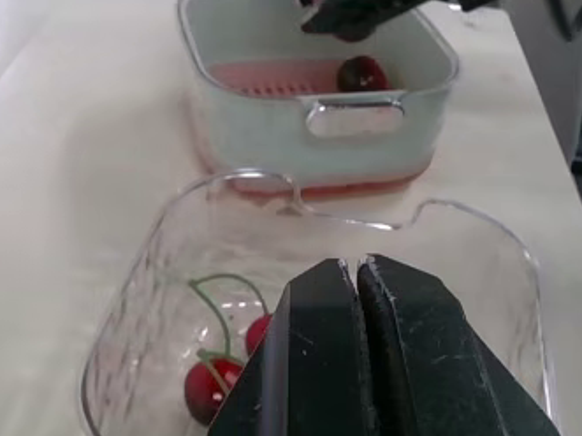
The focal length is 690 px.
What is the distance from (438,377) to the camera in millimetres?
65

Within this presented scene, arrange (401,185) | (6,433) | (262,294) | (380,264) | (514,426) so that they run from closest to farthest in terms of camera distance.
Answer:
(514,426), (380,264), (6,433), (262,294), (401,185)

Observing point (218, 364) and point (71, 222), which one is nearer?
point (218, 364)

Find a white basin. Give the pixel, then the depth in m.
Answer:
(315,113), 0.361 m

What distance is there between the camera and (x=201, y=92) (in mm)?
367

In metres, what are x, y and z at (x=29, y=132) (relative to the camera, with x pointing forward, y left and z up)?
(0.435, 0.165, 0.053)

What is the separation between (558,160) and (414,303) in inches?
16.53

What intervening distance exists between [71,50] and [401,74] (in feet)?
0.820

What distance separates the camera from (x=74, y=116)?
0.452 metres

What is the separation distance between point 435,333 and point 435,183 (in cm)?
35.8

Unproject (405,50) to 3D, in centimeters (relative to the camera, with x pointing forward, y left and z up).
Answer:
(44.8, -7.4, 10.8)

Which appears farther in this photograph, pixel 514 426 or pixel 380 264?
pixel 380 264

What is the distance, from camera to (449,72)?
37.6 cm

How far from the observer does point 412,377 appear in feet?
0.214

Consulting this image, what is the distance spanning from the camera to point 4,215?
0.374 metres

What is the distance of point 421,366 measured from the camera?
6.6 centimetres

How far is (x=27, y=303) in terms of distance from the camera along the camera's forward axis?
0.325 metres

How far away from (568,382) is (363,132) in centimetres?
16.4
